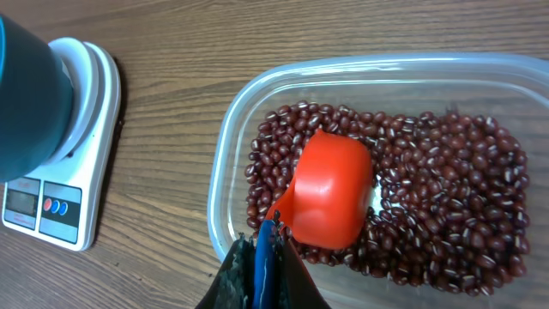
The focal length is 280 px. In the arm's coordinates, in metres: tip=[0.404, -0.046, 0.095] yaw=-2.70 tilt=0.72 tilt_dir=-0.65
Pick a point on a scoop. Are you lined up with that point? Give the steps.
Scoop: pixel (321, 205)
Going straight down, the gripper lands at: (308, 241)
Error right in the picture ≈ 0.008 m
Error up in the picture ≈ 0.017 m
Picture right, in the arm's axes = (cos(yaw), sin(yaw)) = (cos(-2.70), sin(-2.70)) = (-0.904, -0.427)
Picture up, in the arm's axes = (-sin(yaw), cos(yaw)) = (0.427, -0.904)
Move = error right * picture right + error up * picture up = 0.008 * (-0.904, -0.427) + 0.017 * (0.427, -0.904) = (0.000, -0.019) m
Goal = tip + move = (0.404, -0.046) + (0.000, -0.019) = (0.404, -0.065) m
Distance to move = sqrt(0.000^2 + (-0.019)^2) = 0.019 m
Lined up (within 0.02 m)? 0.019 < 0.02, so yes
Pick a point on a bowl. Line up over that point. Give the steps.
Bowl: pixel (403, 85)
Going straight down, the gripper lands at: (308, 241)
Error right in the picture ≈ 0.049 m
Error up in the picture ≈ 0.072 m
Picture right, in the arm's axes = (cos(yaw), sin(yaw)) = (cos(-2.70), sin(-2.70)) = (-0.904, -0.427)
Picture up, in the arm's axes = (-sin(yaw), cos(yaw)) = (0.427, -0.904)
Move = error right * picture right + error up * picture up = 0.049 * (-0.904, -0.427) + 0.072 * (0.427, -0.904) = (-0.014, -0.086) m
Goal = tip + move = (0.404, -0.046) + (-0.014, -0.086) = (0.390, -0.132) m
Distance to move = sqrt((-0.014)^2 + (-0.086)^2) = 0.087 m
Lined up before the move (within 0.02 m)? 0.087 >= 0.02, so no
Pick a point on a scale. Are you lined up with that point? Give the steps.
Scale: pixel (50, 206)
Going straight down, the gripper lands at: (308, 241)
Error right in the picture ≈ -0.292 m
Error up in the picture ≈ 0.015 m
Picture right, in the arm's axes = (cos(yaw), sin(yaw)) = (cos(-2.70), sin(-2.70)) = (-0.904, -0.427)
Picture up, in the arm's axes = (-sin(yaw), cos(yaw)) = (0.427, -0.904)
Move = error right * picture right + error up * picture up = -0.292 * (-0.904, -0.427) + 0.015 * (0.427, -0.904) = (0.270, 0.111) m
Goal = tip + move = (0.404, -0.046) + (0.270, 0.111) = (0.674, 0.065) m
Distance to move = sqrt(0.270^2 + 0.111^2) = 0.292 m
Lined up (within 0.02 m)? 0.292 >= 0.02, so no
